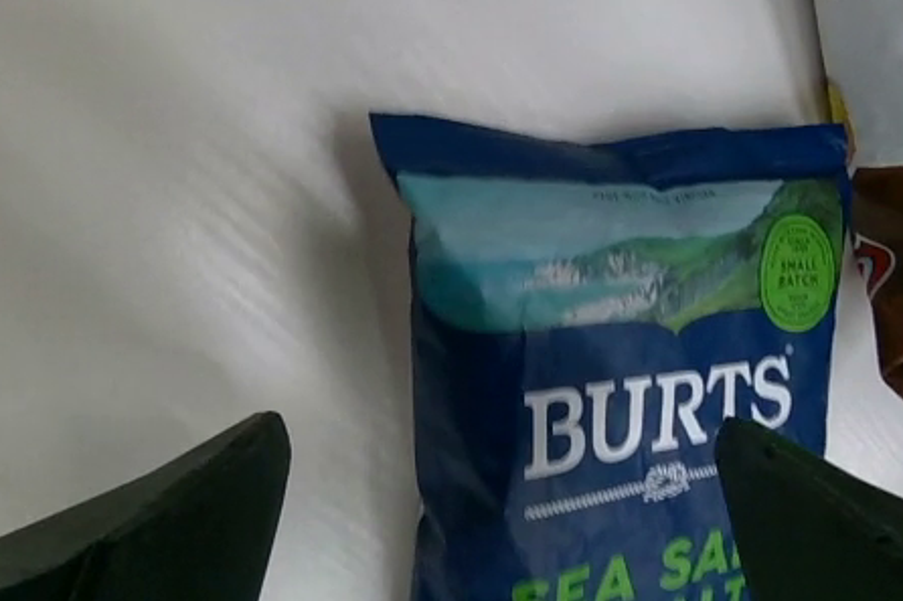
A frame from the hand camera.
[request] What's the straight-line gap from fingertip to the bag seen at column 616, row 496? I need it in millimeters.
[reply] 43 millimeters
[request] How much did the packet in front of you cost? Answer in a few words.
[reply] Can't tell from the photo.
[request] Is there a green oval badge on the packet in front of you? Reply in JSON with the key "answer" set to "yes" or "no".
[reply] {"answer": "yes"}
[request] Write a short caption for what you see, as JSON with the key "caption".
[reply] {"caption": "A dark blue packet lying on a white surface, seen between two dark gripper fingers"}
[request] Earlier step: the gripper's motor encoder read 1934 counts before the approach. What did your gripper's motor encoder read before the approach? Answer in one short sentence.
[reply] It read 1934 counts.
